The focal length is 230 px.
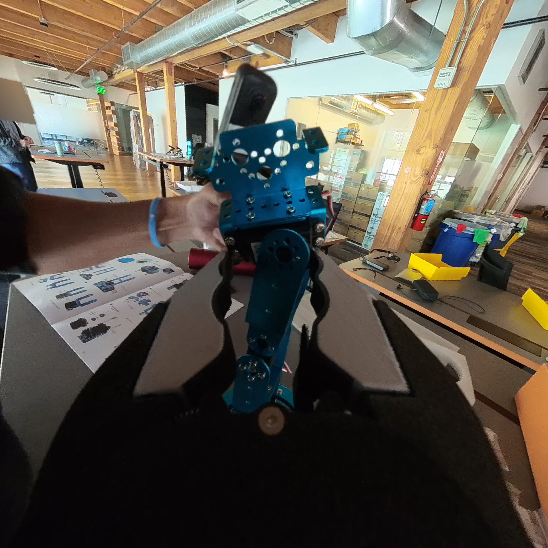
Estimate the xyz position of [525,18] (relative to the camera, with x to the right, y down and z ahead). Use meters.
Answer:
(2.657, -2.696, 2.426)

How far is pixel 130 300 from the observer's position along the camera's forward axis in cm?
49.3

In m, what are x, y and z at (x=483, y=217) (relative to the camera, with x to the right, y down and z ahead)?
(3.248, -0.872, 3.557)

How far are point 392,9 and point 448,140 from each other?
3.817 ft

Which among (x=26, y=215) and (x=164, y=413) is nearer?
(x=164, y=413)

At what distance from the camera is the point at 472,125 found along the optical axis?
2.938 meters

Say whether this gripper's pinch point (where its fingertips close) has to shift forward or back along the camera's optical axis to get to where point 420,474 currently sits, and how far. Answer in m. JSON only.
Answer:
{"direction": "back", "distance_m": 0.109}

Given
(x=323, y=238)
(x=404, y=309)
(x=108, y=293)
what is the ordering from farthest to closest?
1. (x=404, y=309)
2. (x=108, y=293)
3. (x=323, y=238)

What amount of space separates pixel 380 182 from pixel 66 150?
4.847 meters

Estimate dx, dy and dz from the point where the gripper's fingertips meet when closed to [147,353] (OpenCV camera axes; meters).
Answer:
(-0.038, 0.040, -0.081)

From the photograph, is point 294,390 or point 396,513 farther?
point 294,390

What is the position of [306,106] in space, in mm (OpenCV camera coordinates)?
(644, -3369, 4611)

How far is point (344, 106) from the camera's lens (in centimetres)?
409.6

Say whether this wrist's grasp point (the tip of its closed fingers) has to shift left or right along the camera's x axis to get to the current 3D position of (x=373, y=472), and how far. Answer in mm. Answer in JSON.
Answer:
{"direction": "right", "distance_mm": 20}

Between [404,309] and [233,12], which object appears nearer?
[404,309]

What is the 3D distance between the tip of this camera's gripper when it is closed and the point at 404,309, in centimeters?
59.4

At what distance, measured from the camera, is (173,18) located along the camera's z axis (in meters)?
4.070

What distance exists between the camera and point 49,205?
0.255m

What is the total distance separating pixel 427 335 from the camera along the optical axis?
52.3 centimetres

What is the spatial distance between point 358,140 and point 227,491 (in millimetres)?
4902

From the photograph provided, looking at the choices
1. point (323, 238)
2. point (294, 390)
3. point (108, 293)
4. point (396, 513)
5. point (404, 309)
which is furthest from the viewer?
point (404, 309)

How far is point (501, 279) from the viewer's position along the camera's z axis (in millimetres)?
1478

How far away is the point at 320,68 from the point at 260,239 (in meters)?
5.537

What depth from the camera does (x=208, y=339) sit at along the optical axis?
2.99 inches

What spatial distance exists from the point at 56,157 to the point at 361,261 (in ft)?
12.196

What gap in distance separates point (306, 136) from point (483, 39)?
2760mm

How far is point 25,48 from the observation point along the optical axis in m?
4.890
